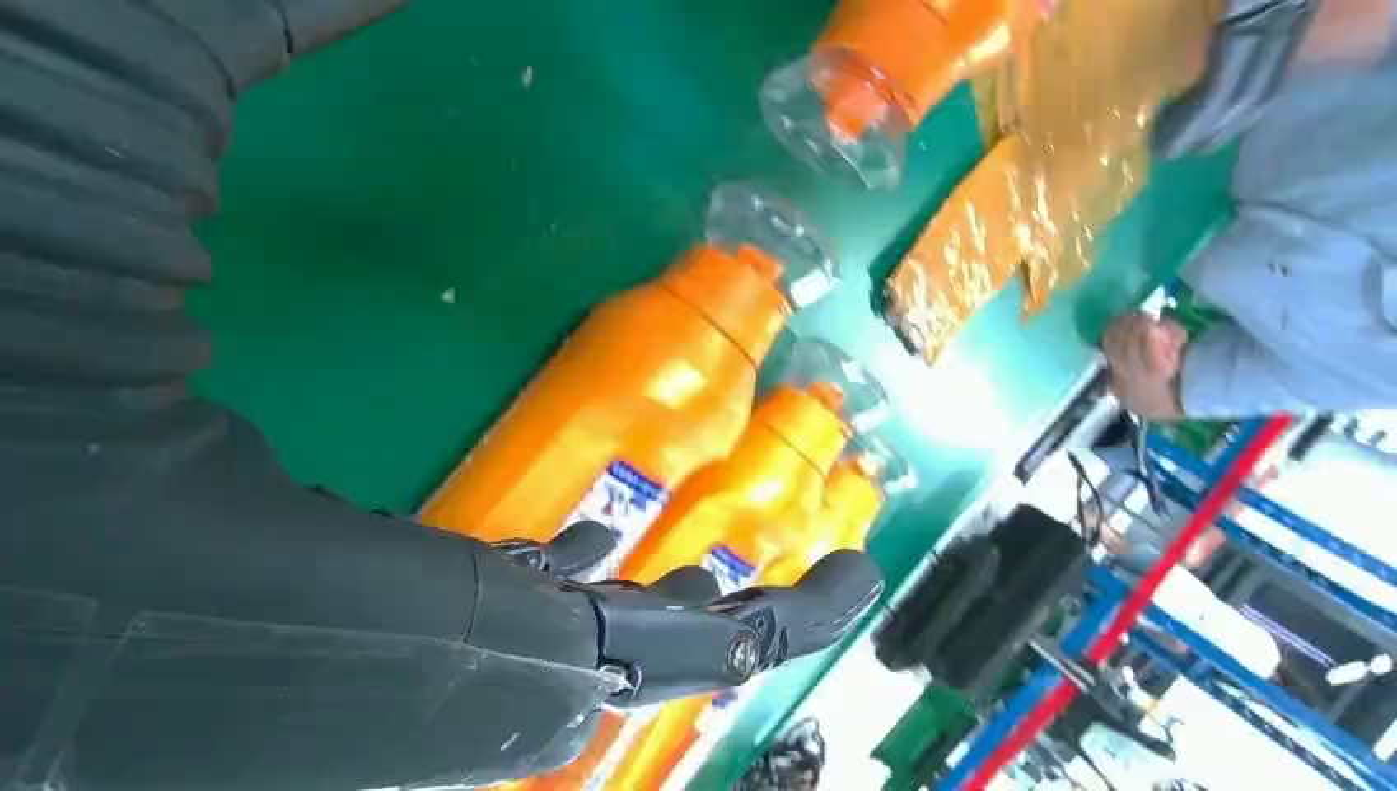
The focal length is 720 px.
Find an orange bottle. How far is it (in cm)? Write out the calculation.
Position in the image: (633, 407)
Endpoints: (573, 335), (717, 459)
Span in pixels = √((717 − 573)² + (459 − 335)²) = 190 px
True span ≈ 7.5 cm
Distance = focal length × true span ÷ span in pixels = 720 × 7.5 ÷ 190 = 28.4 cm
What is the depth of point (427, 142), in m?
0.23
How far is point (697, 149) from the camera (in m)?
0.30
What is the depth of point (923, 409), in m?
0.60
